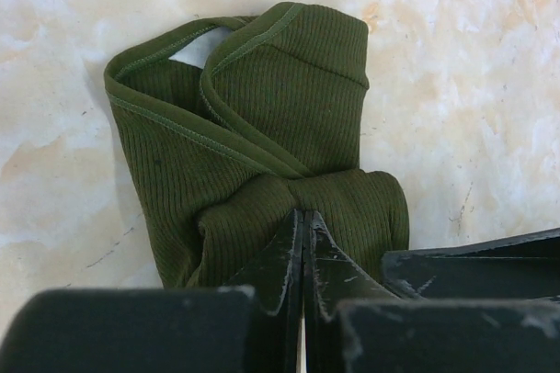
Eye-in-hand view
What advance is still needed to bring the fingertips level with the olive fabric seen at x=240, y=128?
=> Roughly 3.1 cm
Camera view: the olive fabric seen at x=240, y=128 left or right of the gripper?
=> Left
